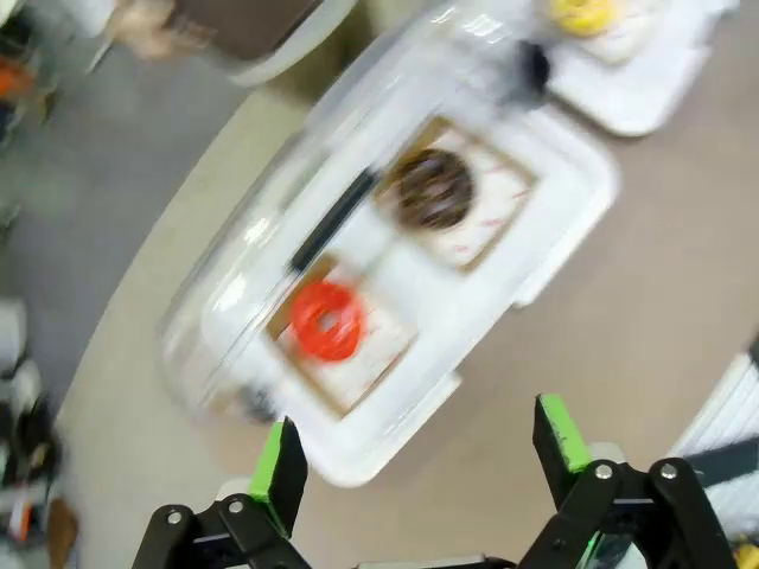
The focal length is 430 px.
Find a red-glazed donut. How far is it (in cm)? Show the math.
Pixel: (327, 311)
Endpoints: (318, 357), (336, 284)
Span in the image = √((336 − 318)² + (357 − 284)²) = 75 px
Real span ≈ 8.6 cm
Distance from the camera = focal length × real span / span in the image = 430 × 8.6 / 75 = 49.3 cm
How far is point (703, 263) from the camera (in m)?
0.38
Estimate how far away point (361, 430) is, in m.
0.47
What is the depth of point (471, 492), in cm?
43.7
